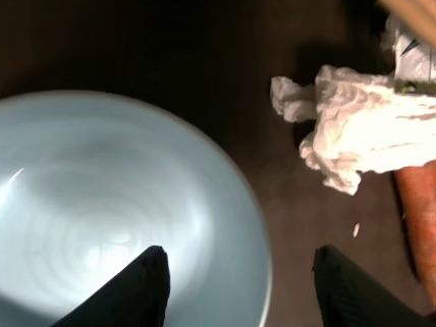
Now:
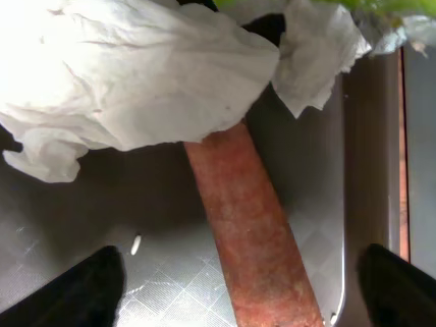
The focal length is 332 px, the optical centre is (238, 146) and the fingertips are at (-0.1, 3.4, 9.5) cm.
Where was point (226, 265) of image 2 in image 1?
[424, 240]
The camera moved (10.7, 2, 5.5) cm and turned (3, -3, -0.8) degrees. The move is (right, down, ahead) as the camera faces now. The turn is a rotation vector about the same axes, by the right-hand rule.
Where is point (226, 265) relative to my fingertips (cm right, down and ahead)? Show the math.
Same point in image 1: (424, 240)
Lens distortion: small
Corrected for the turn = (424, 240) rotated by (-3, 3, 0.8) degrees = (449, 265)
Parallax in x = 449 − 226 = 223 px
Pixels from centre = 449 − 238 = 211 px
Depth = (focal length × move right − pixels from centre × move ahead) ÷ parallax = (332 × 10.7 − 211 × 5.5) ÷ 223 = (3552.4 − 1160.5) ÷ 223 = 2391.9 ÷ 223 = 10.7 cm
Right of the camera = (x − centre x) × depth ÷ focal length = (226 − 238) × 10.7 ÷ 332 = -0.4 cm
Down from the camera = (y − centre y) × depth ÷ focal length = (265 − 146) × 10.7 ÷ 332 = 3.8 cm
From the fingertips = (right, down, depth) − fingertips = (-0.4, 3.8, 10.7) − (-0.1, 3.4, 9.5) = (-0.3, 0.4, 1.2) cm
Between the fingers? maybe
